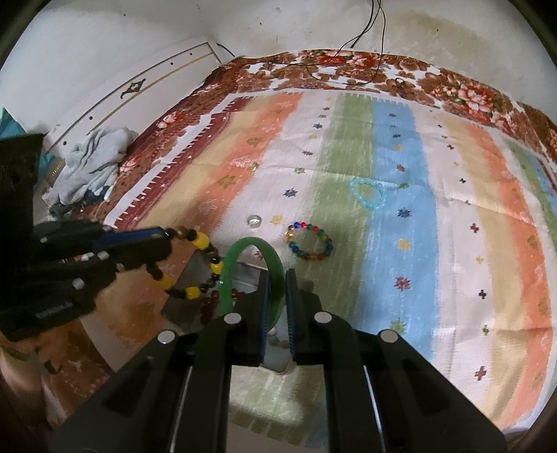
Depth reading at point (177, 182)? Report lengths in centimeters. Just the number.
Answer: 44.1
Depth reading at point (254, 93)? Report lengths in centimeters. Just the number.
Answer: 69.3
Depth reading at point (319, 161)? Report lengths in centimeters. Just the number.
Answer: 39.9
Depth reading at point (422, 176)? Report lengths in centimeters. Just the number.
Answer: 33.3
